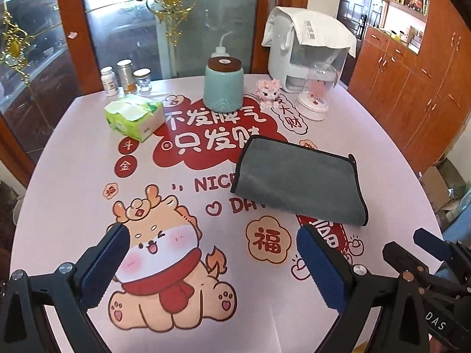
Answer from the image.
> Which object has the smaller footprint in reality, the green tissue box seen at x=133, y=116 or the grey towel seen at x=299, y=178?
The green tissue box.
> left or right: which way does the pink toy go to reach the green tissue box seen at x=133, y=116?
Left.
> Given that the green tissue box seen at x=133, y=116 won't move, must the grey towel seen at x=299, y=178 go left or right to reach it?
Left.
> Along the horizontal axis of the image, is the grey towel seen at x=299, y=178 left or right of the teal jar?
Right.
